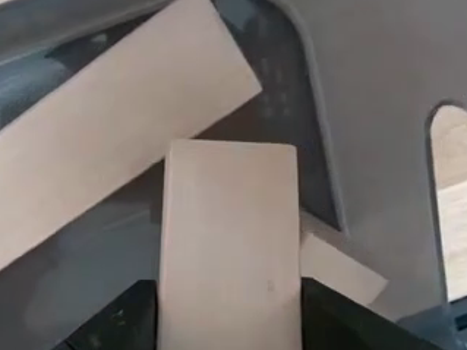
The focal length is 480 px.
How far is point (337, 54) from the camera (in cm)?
14.0
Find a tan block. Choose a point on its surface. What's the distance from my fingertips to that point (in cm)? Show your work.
Where the fingertips would meet: pixel (220, 303), depth ≈ 11.0 cm
Tan block: pixel (227, 281), depth ≈ 9.8 cm
Forward = object depth − fingertip depth = 9.8 − 11.0 = -1.2 cm
Right of the fingertips ≈ 0.0 cm
Down from the fingertips ≈ -0.6 cm
Distance = √(forward² + right² + down²) = √((-1.2)² + 0.0² + (-0.6)²) = 1.3 cm
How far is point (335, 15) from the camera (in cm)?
13.5
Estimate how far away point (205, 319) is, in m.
0.096
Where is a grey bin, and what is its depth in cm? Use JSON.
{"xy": [407, 84], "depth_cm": 14.4}
